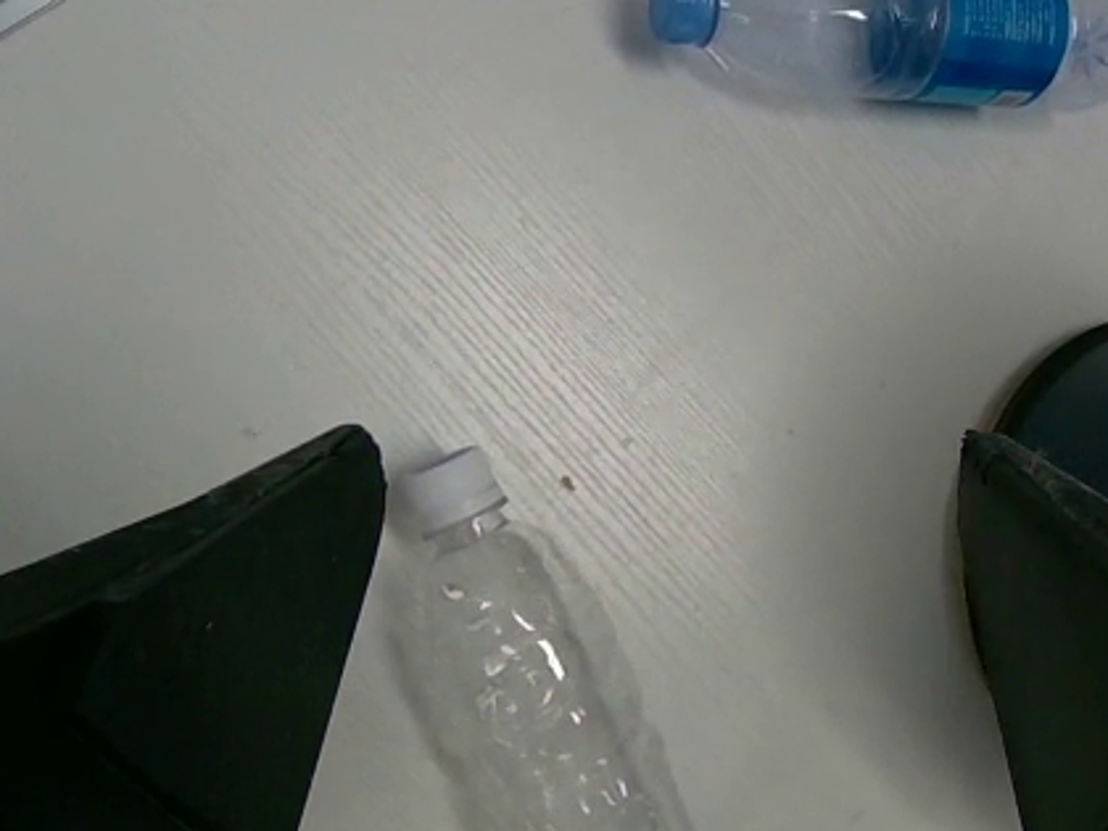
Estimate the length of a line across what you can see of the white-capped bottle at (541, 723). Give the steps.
Physical size ≈ 7.9 cm
Endpoints: (443, 766), (635, 684)
Size in pixels = √((635 - 443)² + (766 - 684)²) = 209 px
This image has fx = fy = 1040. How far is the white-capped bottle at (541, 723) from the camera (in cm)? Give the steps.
Depth = focal length · physical size / size in pixels = 1040 · 7.9 / 209 = 39.3 cm
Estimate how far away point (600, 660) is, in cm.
41.4
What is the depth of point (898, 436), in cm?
47.3
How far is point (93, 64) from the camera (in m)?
0.361
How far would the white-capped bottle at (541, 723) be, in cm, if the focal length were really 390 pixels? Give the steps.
Depth = focal length · physical size / size in pixels = 390 · 7.9 / 209 = 14.7 cm
